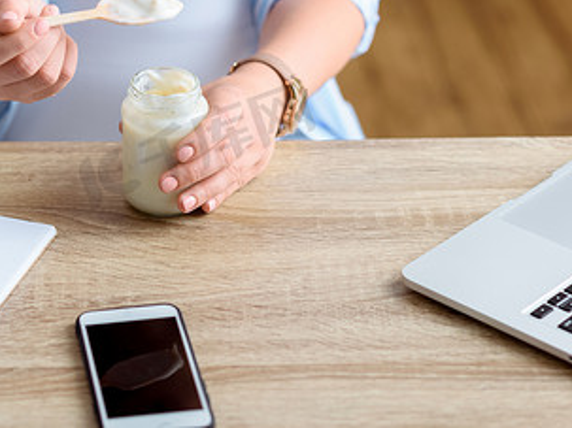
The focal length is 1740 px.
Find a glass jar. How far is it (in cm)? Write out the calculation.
Pixel: (157, 132)
Edges: (142, 210), (170, 68)
Span in pixels = sqrt((170 - 142)**2 + (210 - 68)**2) = 145 px
Physical span ~ 10.3 cm
Depth = focal length * physical span / span in pixels = 1740 * 10.3 / 145 = 123.6 cm
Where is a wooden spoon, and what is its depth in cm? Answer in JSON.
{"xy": [102, 10], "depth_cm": 125.3}
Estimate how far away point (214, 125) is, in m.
1.28
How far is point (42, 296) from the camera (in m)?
1.18
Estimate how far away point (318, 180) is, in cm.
130.2
